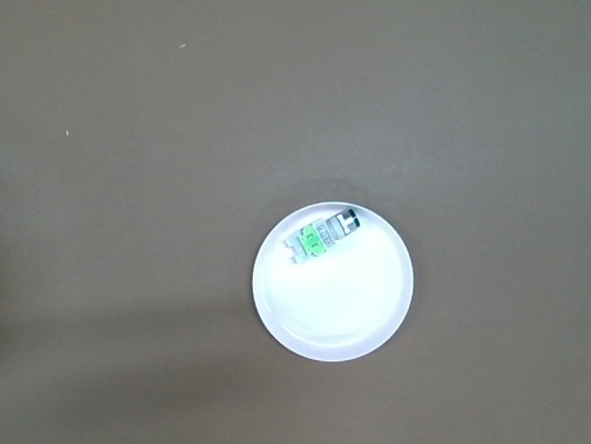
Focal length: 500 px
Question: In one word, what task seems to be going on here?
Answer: Sorting

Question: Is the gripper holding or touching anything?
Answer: No, no gripper can be seen holding or touching anything.

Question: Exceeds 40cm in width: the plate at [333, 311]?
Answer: nope

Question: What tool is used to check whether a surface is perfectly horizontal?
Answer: A spirit level

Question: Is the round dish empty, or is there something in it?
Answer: It isn't empty, as one small item is resting in it.

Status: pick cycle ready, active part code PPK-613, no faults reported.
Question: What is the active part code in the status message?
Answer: The active part code is PPK-613.

